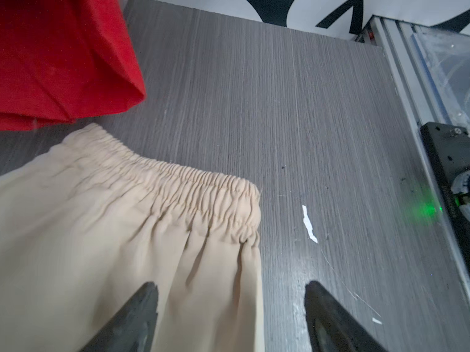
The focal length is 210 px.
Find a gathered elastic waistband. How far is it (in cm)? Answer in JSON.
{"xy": [223, 195], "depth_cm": 17.6}
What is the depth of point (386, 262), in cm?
20.1
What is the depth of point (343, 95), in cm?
28.3
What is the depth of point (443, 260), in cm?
21.1
